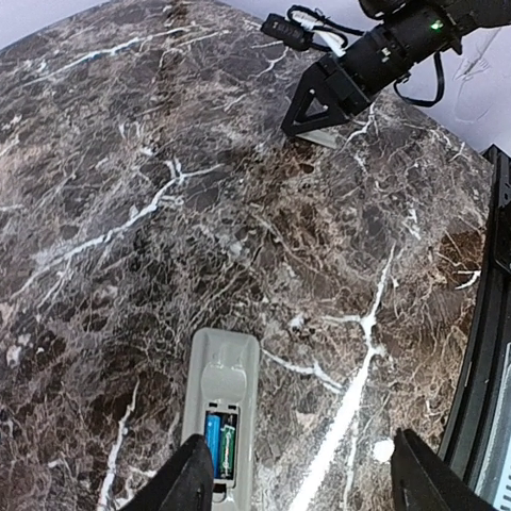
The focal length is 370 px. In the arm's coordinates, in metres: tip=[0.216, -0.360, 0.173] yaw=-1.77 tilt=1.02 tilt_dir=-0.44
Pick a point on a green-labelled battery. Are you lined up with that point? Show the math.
Green-labelled battery: pixel (229, 430)
Going straight down, the gripper lands at: (222, 454)
Error right in the picture ≈ 0.004 m
Error up in the picture ≈ 0.016 m
Picture right, in the arm's axes = (cos(yaw), sin(yaw)) = (cos(-1.77), sin(-1.77)) = (-0.198, -0.980)
Picture up, in the arm's axes = (-sin(yaw), cos(yaw)) = (0.980, -0.198)
Move = error right × picture right + error up × picture up = 0.004 × (-0.198, -0.980) + 0.016 × (0.980, -0.198) = (0.015, -0.007) m
Goal = tip + move = (0.216, -0.360) + (0.015, -0.007) = (0.231, -0.367) m
Length of the move = √(0.015² + (-0.007)²) = 0.017 m
Lined up (within 0.02 m)? 0.017 < 0.02, so yes
